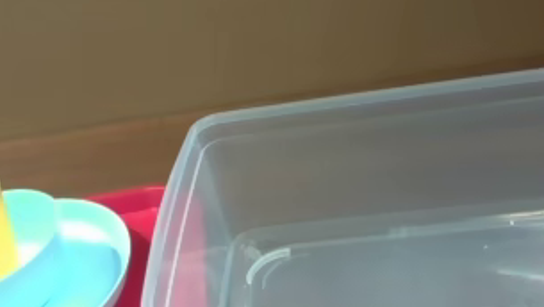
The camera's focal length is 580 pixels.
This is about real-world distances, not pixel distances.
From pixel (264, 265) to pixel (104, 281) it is 10.8 cm.
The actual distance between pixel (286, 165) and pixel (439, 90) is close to 10.4 cm.
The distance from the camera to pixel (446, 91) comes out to 36.1 cm.
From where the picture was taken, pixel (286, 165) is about 38.2 cm away.
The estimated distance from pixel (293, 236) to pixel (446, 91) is 13.8 cm.
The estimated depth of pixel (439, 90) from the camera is 36.3 cm.
